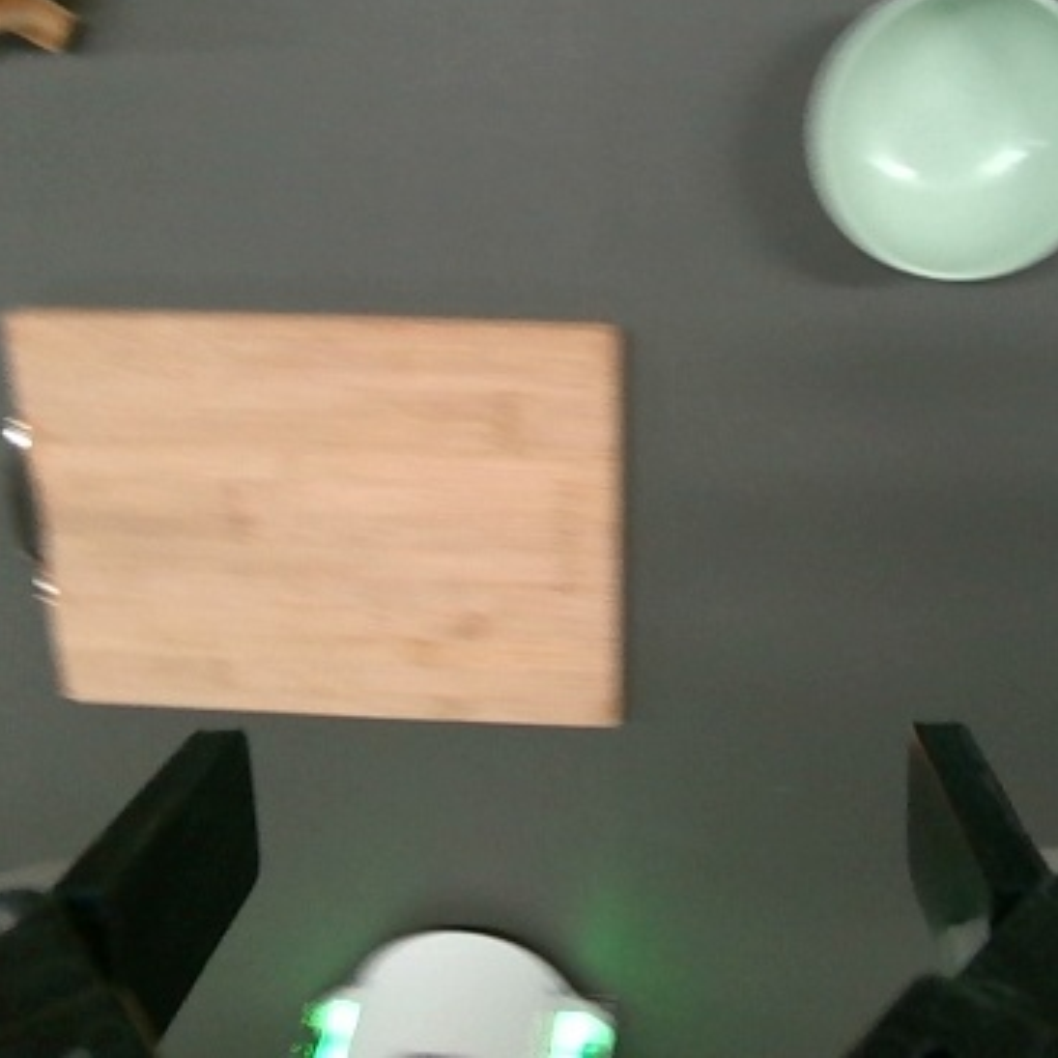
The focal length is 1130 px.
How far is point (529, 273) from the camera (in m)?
0.593
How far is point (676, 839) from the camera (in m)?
0.686
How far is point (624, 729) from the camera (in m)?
0.666
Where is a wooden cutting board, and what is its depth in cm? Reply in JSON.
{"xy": [308, 514], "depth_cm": 62.5}
